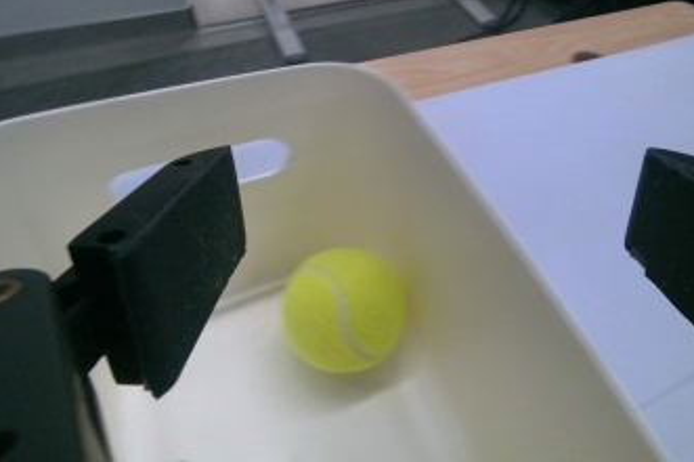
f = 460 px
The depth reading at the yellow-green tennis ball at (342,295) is 9 inches.
